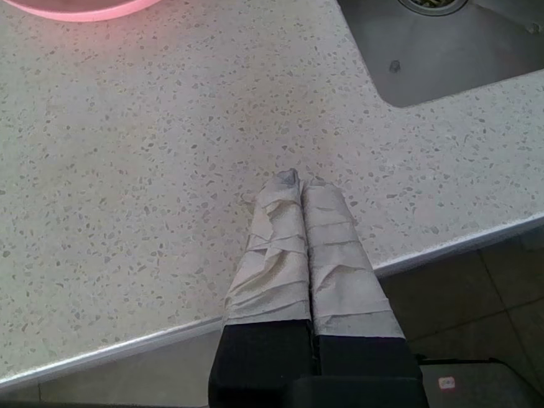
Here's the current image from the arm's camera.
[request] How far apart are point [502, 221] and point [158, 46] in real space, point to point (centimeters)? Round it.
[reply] 27 cm
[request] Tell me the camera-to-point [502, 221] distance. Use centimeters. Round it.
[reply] 25 cm
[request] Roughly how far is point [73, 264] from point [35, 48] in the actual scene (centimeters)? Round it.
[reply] 18 cm
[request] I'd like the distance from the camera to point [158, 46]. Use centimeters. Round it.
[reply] 30 cm
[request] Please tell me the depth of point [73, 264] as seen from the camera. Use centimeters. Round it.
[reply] 24 cm
